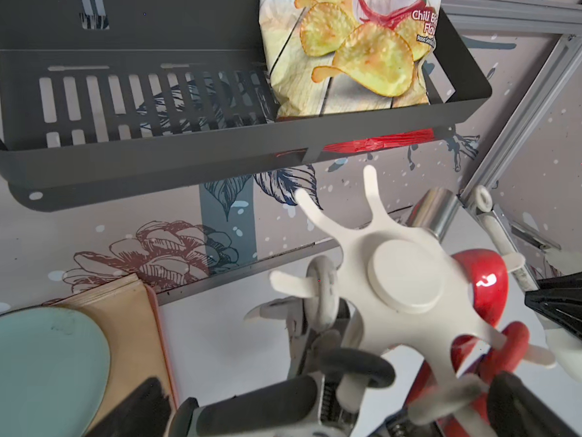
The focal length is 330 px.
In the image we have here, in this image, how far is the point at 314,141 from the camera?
256 millimetres

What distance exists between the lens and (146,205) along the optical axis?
469 millimetres

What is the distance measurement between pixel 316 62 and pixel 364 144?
0.271 ft

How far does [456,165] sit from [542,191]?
18.6cm

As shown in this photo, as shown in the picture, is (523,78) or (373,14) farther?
(523,78)

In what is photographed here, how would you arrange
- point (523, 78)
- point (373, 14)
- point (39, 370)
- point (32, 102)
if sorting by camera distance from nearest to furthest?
point (32, 102) < point (373, 14) < point (39, 370) < point (523, 78)

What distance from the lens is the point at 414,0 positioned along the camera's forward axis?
265 millimetres

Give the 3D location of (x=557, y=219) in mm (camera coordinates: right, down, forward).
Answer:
(567, 2, 648)

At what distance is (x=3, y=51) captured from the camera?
9.76 inches

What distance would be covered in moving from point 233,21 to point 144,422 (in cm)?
27.9

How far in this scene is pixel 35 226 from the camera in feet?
1.372

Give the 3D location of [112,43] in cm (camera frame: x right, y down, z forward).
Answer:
(-13.8, -12.8, 26.7)

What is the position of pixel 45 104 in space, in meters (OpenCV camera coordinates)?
(-0.168, -0.075, 0.243)

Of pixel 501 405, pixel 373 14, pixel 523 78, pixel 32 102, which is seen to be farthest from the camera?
pixel 523 78

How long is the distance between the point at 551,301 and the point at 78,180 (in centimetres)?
38.3

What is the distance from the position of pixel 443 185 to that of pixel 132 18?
29.56 inches

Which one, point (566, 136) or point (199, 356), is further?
point (566, 136)

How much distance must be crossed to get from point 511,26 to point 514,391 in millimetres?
519

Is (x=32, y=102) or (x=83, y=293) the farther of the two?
(x=83, y=293)

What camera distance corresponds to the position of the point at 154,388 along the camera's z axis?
98 mm

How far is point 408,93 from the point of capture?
275 mm

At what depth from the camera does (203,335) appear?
50.7 cm

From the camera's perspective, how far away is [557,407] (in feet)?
1.626
